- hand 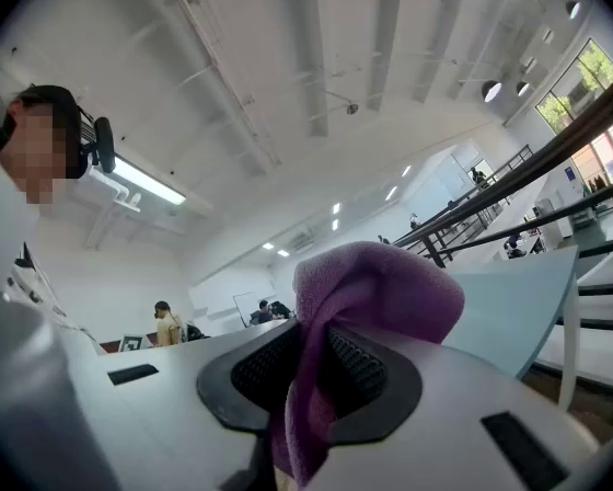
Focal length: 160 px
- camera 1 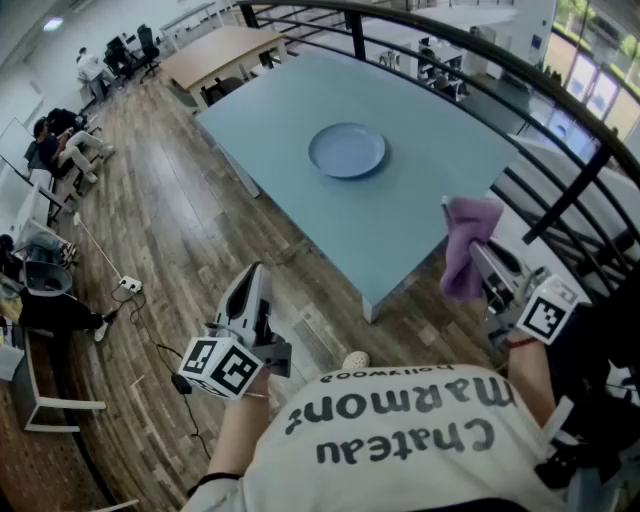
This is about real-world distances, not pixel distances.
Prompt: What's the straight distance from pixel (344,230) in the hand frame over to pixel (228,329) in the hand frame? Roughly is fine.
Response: 5.5 meters

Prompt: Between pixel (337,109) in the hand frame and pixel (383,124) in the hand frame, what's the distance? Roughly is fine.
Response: 1.9 meters

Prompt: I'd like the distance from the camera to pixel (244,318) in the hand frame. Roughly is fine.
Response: 4.1 meters

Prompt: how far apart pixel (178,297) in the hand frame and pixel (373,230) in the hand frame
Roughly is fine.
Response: 6.9 meters

